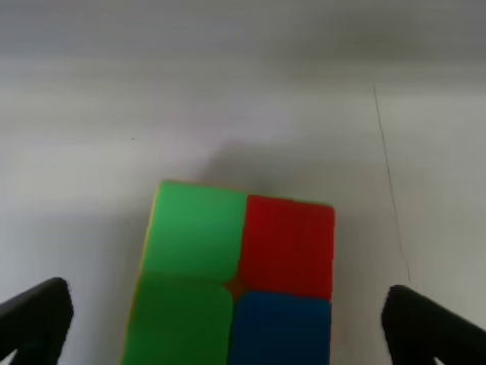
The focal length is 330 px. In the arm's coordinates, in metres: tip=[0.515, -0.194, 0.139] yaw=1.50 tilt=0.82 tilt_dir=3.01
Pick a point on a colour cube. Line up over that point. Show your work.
Colour cube: pixel (234, 274)
Spot straight below the gripper: (228, 287)
Offset right in the image ≈ 0.002 m
Offset up in the image ≈ 0.004 m
Image right, in the arm's axes = (cos(yaw), sin(yaw)) = (cos(1.50), sin(1.50)) = (0.071, 0.997)
Image up, in the arm's axes = (-sin(yaw), cos(yaw)) = (-0.997, 0.071)
Move = offset right × image right + offset up × image up = 0.002 × (0.071, 0.997) + 0.004 × (-0.997, 0.071) = (-0.004, 0.002) m
Goal = tip + move = (0.515, -0.194) + (-0.004, 0.002) = (0.511, -0.192) m
Distance to move = √((-0.004)² + 0.002²) = 0.004 m
Lined up to begin with (within 0.02 m)? 0.004 < 0.02, so yes
